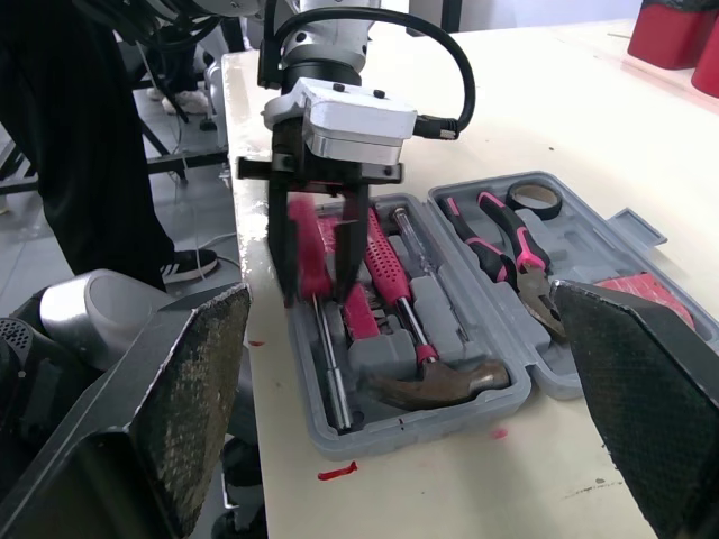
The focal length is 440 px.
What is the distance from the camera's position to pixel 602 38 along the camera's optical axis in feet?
2.427

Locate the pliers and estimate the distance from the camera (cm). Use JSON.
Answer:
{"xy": [488, 259], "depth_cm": 30.2}

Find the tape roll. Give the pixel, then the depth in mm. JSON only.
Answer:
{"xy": [535, 199], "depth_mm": 356}

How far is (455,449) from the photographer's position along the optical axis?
0.220 meters

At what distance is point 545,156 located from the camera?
430mm

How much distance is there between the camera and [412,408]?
0.227 meters

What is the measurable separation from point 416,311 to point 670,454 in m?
0.211

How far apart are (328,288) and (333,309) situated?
0.045ft

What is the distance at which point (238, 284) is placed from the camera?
9.9 cm

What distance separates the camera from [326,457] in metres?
0.215

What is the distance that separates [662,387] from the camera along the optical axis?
6.5cm

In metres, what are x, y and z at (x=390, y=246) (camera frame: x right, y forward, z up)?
(0.022, 0.322, 0.016)

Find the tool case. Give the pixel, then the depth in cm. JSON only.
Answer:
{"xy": [612, 240], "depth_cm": 31.1}

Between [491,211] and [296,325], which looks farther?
[491,211]

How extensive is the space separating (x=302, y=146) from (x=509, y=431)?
18.3cm

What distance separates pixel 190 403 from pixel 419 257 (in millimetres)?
255

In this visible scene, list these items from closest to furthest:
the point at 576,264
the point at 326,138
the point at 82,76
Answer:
the point at 326,138 → the point at 576,264 → the point at 82,76

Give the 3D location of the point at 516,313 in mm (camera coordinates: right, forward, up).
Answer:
(95, 267, -28)

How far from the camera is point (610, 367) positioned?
0.078m
